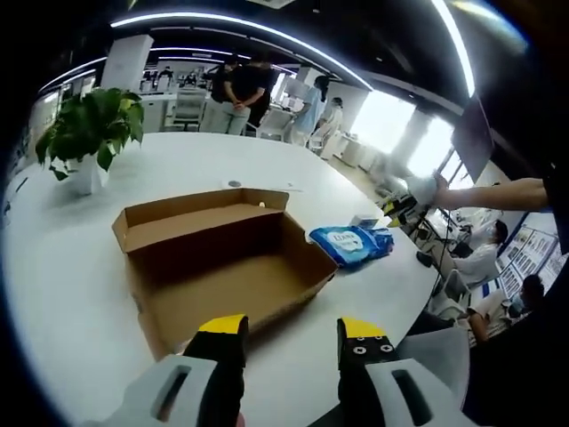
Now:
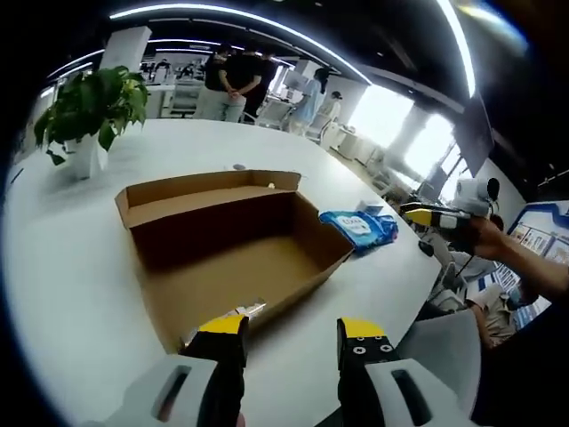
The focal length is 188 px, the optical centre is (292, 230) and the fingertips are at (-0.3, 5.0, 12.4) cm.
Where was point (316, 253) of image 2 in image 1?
[303, 272]
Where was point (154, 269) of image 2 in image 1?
[149, 287]
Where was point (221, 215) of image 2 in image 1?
[213, 237]
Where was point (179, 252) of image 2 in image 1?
[173, 271]
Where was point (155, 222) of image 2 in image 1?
[150, 246]
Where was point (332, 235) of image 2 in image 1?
[316, 255]
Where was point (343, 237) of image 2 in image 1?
[327, 257]
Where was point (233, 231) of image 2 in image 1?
[224, 251]
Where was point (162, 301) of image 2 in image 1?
[157, 316]
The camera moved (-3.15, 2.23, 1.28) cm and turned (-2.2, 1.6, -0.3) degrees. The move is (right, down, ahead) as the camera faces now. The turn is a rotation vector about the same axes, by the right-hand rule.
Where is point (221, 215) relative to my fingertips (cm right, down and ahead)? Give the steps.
In image 1: (213, 237)
Lens distortion: too large to triangulate
Depth ≈ 25.8 cm
Right of the camera ≈ -10.3 cm
Down from the camera ≈ -2.2 cm
From the fingertips = (right, down, depth) - fingertips = (-10.3, -2.2, 25.8) - (-0.3, 5.0, 12.4) = (-10.0, -7.2, 13.4) cm
Would closing now pinch that exact spot? no
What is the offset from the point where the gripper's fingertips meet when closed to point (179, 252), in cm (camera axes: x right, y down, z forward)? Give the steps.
In image 1: (173, 271)
Lens distortion: too large to triangulate
Depth ≈ 23.5 cm
Right of the camera ≈ -16.5 cm
Down from the camera ≈ 3.1 cm
From the fingertips = (right, down, depth) - fingertips = (-16.5, 3.1, 23.5) - (-0.3, 5.0, 12.4) = (-16.2, -1.9, 11.1) cm
Would closing now pinch that exact spot? no
